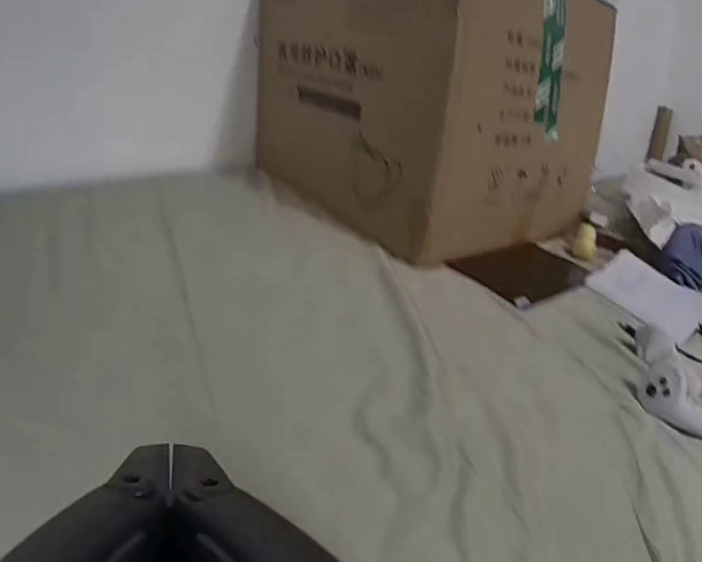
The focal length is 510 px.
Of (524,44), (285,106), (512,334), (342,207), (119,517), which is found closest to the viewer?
(119,517)

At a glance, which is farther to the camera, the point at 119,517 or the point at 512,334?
the point at 512,334

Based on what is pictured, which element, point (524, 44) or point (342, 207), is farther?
point (342, 207)

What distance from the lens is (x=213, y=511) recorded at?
8.3cm

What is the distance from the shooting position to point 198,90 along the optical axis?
108.1cm

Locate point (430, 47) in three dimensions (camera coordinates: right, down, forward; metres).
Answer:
(0.137, -0.338, 0.719)

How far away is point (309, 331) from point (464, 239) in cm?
37.9

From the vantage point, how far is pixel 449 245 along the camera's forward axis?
2.834 ft

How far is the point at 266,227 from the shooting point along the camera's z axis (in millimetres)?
889

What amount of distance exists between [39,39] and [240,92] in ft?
1.616

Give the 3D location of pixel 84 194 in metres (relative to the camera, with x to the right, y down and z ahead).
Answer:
(-0.526, -0.171, 0.905)

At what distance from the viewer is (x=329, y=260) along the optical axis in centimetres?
80.7

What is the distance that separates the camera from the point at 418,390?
55.9cm

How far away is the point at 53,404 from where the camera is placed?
1.390ft

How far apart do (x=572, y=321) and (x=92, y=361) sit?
663 millimetres

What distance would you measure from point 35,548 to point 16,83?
3.506 ft

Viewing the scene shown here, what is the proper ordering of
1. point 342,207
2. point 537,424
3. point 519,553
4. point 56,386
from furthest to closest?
point 342,207, point 537,424, point 56,386, point 519,553

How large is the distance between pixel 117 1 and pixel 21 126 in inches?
13.49

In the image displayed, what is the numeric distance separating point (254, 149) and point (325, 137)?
0.328 metres

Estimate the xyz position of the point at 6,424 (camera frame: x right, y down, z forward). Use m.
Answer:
(-0.305, 0.144, 0.382)

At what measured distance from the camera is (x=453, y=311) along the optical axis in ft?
2.384

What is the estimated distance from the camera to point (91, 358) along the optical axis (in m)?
0.496

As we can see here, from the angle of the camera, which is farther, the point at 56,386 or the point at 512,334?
the point at 512,334
